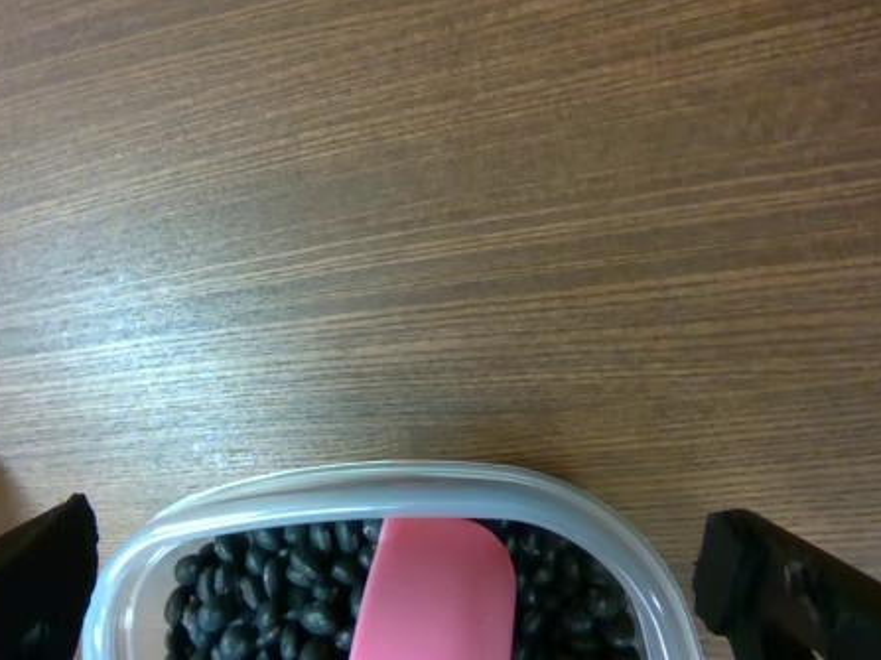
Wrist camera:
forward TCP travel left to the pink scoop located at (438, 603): 3.3 cm
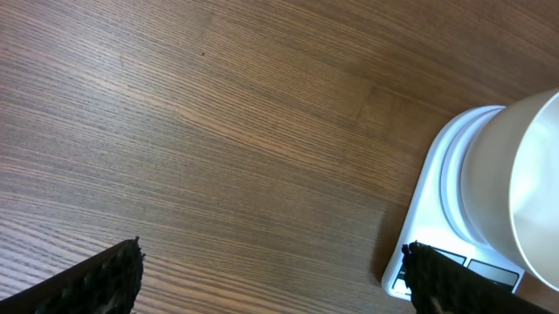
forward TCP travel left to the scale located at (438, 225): 14.9 cm
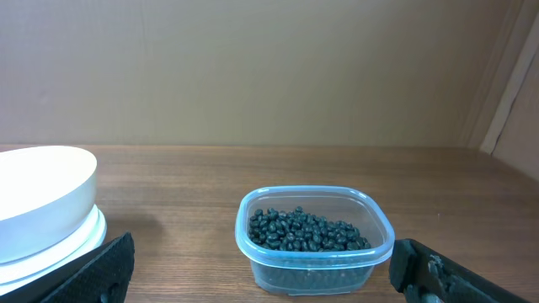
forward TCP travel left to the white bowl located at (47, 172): 24.4 cm
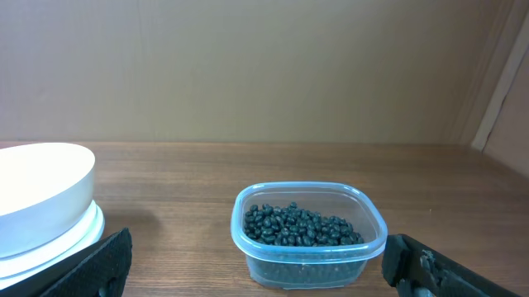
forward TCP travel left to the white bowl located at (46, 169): 24.4 cm
